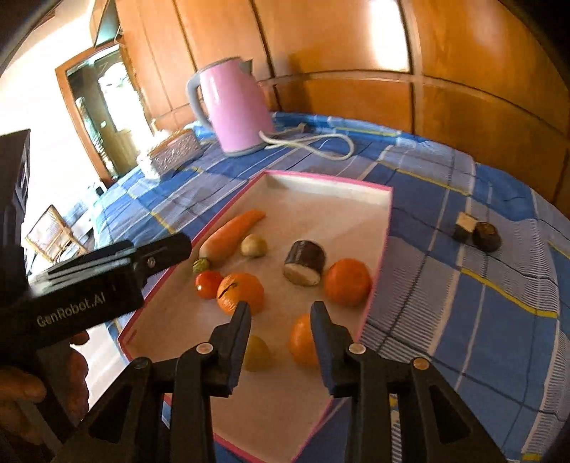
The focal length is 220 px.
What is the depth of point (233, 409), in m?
0.13
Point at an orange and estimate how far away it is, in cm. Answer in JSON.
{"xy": [347, 280], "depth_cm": 16.0}
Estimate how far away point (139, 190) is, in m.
0.54
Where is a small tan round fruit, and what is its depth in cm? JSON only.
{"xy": [254, 246], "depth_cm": 22.2}
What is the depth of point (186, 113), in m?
0.85
